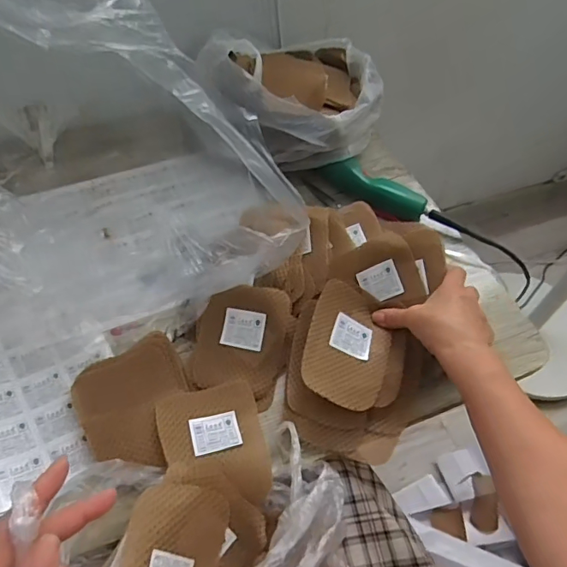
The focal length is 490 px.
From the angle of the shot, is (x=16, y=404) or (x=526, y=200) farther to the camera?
(x=526, y=200)

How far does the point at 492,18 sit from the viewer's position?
129.0cm

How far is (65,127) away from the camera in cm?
75.0

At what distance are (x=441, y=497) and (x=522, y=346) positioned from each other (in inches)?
22.30

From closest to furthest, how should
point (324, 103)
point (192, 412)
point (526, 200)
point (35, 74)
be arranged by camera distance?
1. point (192, 412)
2. point (324, 103)
3. point (35, 74)
4. point (526, 200)

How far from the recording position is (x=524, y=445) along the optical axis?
1.217 ft

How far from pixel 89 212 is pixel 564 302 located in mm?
1150

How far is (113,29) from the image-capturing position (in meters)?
0.378

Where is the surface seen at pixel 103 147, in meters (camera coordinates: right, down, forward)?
(-0.282, -0.212, 0.758)

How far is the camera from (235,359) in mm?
525

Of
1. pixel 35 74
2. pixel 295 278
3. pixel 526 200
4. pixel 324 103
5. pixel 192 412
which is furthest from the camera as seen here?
pixel 526 200

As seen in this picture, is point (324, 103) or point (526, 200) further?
point (526, 200)

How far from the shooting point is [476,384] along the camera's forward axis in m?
0.419

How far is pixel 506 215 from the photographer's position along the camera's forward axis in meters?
1.636

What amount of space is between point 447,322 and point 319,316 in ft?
0.426

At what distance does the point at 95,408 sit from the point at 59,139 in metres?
0.465

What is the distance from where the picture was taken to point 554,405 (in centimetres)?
122.6

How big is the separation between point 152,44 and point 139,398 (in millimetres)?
332

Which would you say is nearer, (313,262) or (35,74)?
(313,262)

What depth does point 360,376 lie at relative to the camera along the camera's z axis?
50.0 cm

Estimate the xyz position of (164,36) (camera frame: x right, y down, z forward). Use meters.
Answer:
(-0.109, -0.225, 0.442)

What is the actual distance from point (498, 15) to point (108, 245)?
1.218 m

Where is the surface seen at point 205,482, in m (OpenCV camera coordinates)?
(-0.068, 0.174, 0.423)
